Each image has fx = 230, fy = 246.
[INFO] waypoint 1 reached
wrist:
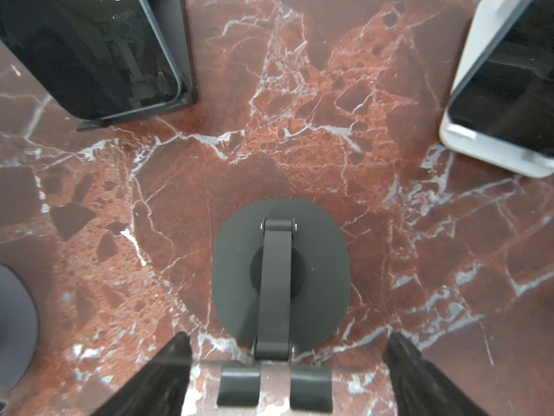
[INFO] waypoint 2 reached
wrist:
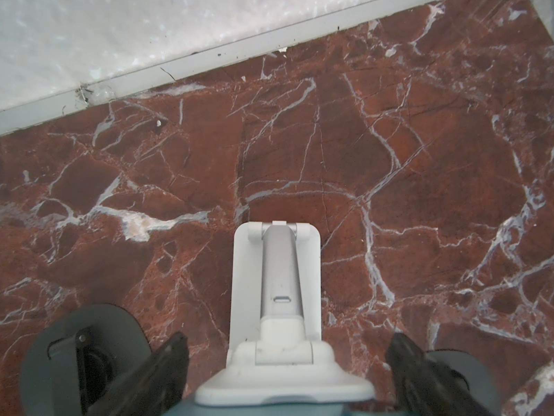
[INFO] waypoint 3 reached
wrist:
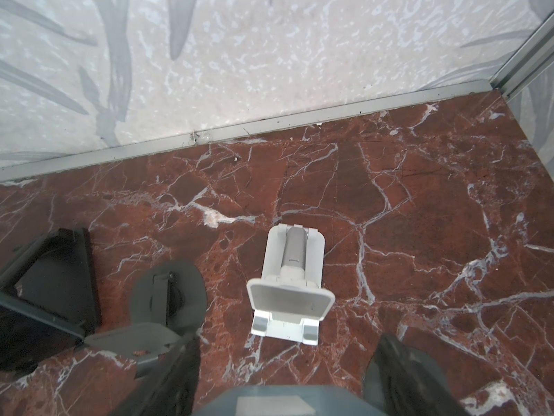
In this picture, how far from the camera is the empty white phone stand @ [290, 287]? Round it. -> 17cm
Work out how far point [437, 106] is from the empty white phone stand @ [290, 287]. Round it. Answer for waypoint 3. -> 34cm
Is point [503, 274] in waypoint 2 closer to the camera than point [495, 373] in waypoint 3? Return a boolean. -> true
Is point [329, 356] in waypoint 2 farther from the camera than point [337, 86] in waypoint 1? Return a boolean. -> false
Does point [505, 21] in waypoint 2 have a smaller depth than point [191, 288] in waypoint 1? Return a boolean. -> false
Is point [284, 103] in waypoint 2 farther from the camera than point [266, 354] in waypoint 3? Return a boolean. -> false
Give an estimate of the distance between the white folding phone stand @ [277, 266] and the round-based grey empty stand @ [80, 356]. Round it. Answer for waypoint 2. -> 14cm
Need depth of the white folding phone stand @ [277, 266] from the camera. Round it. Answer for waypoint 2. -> 13cm
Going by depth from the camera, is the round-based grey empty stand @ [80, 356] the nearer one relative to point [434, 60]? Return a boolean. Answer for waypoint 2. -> true
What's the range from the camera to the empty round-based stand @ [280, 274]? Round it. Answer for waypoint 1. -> 12cm
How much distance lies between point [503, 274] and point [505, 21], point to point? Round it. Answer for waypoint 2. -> 24cm
